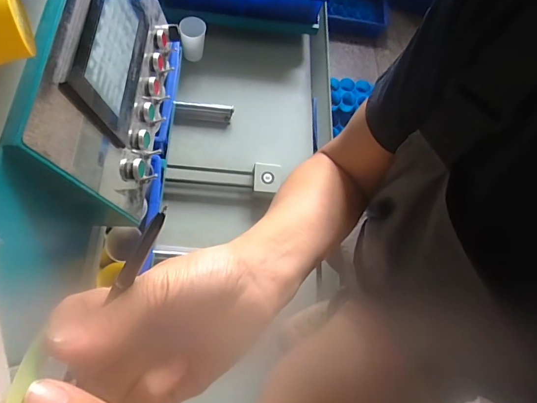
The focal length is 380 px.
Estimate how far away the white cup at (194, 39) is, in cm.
94.4
